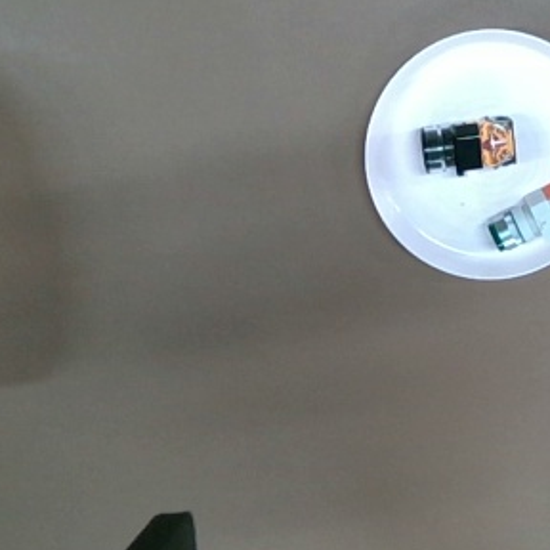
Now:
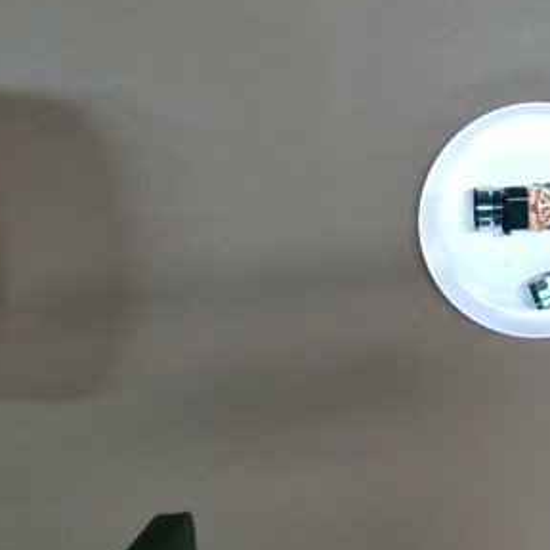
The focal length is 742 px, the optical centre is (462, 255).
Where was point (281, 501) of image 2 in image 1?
[257, 460]
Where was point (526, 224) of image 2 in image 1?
[479, 163]
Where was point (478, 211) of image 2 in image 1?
[427, 153]
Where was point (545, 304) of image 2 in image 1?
[506, 245]
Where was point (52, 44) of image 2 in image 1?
out of view
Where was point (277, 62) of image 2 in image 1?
[192, 4]
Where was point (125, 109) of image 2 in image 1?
[31, 71]
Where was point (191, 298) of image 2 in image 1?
[136, 268]
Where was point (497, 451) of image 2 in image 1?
[470, 394]
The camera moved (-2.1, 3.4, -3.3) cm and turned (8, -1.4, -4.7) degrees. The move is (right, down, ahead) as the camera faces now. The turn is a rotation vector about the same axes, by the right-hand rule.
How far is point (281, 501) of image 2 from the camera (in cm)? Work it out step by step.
Same point in image 1: (257, 460)
Lens distortion: small
Without the rotation = (257, 460) rotated by (-8, 1.4, 4.7) degrees = (246, 557)
Parallax in y = 557 − 501 = 56 px
Pixels from centre = 557 − 255 = 302 px
Depth = (focal length × move down − pixels from centre × move ahead) / parallax = (742 × 3.4 − 302 × (-3.3)) / 56 = (2522.8 − (-996.6)) / 56 = 3519.4 / 56 = 62.8 cm
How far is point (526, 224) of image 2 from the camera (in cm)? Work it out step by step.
Same point in image 1: (479, 163)
Lens distortion: small
Without the rotation = (479, 163) rotated by (-8, 1.4, 4.7) degrees = (500, 269)
Parallax in y = 269 − 224 = 45 px
Pixels from centre = 269 − 255 = 14 px
Depth = (focal length × move down − pixels from centre × move ahead) / parallax = (742 × 3.4 − 14 × (-3.3)) / 45 = (2522.8 − (-46.2)) / 45 = 2569 / 45 = 57.1 cm
